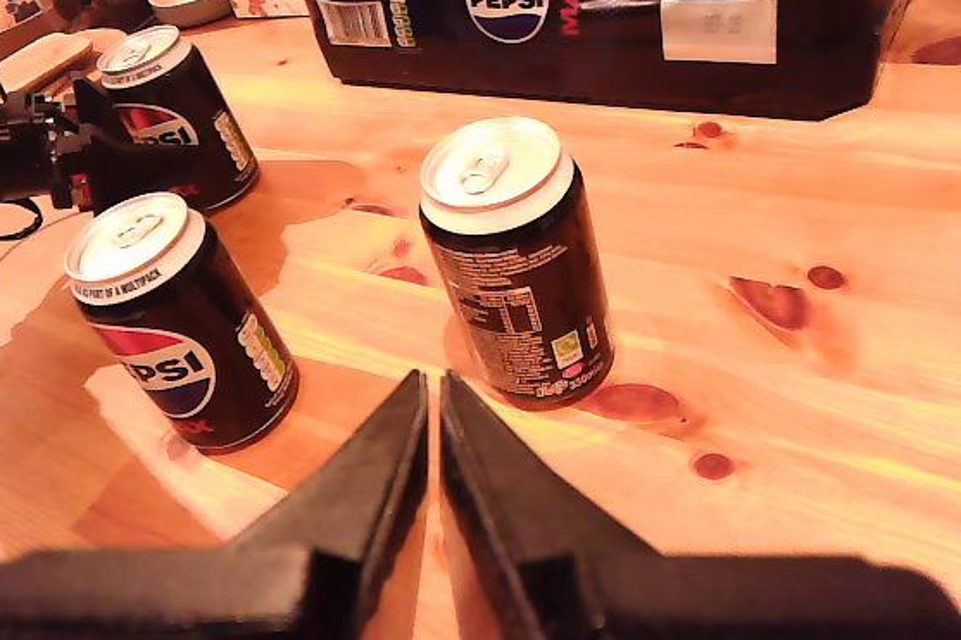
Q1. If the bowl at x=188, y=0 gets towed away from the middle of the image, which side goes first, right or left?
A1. left

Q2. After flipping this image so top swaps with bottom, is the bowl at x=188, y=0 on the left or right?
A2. left

